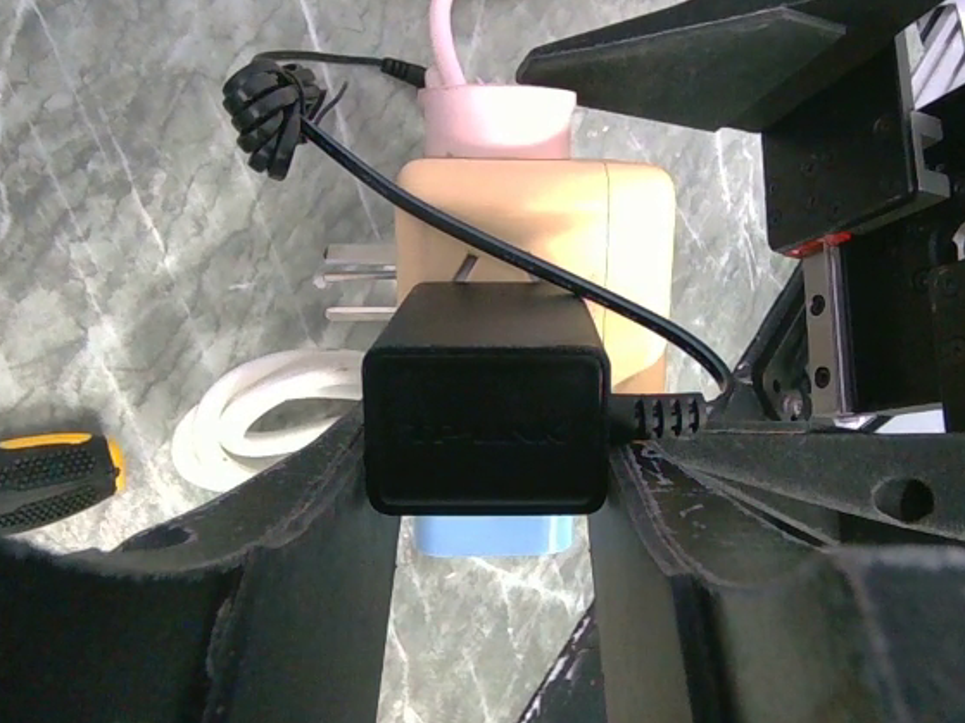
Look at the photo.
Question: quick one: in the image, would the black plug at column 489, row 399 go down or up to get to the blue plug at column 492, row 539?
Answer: down

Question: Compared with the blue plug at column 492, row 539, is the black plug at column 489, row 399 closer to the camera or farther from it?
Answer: closer

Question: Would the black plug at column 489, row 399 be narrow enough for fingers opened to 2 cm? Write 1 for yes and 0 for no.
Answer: 0

